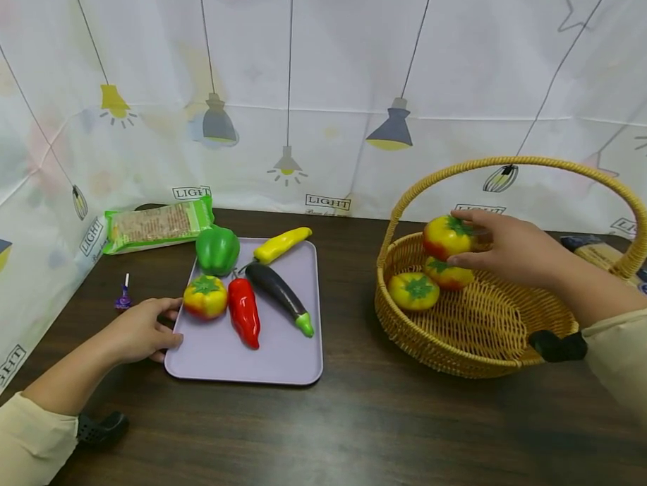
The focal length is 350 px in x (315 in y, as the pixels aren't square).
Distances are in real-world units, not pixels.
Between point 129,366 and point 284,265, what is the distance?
0.965 ft

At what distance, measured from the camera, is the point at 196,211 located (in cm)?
69.2

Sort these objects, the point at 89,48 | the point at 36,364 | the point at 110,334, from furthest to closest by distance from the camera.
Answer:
the point at 89,48, the point at 36,364, the point at 110,334

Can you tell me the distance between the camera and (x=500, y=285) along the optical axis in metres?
0.611

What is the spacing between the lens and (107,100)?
56.8 cm

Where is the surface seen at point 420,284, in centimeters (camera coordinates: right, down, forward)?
(13.5, 6.6, 52.2)

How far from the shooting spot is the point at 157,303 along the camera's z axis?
0.463 meters

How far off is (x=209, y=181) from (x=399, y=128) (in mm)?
388

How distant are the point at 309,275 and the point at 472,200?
36.5 cm

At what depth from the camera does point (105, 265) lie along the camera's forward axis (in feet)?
1.962

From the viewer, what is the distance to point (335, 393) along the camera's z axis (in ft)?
1.487

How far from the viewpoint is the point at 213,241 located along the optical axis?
0.564 meters

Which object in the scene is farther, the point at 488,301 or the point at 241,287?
the point at 488,301

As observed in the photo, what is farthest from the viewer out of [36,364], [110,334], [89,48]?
[89,48]

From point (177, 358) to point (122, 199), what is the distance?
445mm

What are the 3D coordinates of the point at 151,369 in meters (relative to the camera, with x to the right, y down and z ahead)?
(-0.233, 0.192, 0.443)

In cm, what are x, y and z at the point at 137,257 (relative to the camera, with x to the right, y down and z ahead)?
(-35.2, 3.0, 61.6)

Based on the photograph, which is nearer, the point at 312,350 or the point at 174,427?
the point at 174,427

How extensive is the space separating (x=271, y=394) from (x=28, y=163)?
1.492ft

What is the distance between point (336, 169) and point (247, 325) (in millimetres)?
359

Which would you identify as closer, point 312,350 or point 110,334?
point 110,334

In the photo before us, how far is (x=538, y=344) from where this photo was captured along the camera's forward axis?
0.397 m

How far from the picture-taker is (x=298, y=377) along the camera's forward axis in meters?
0.457
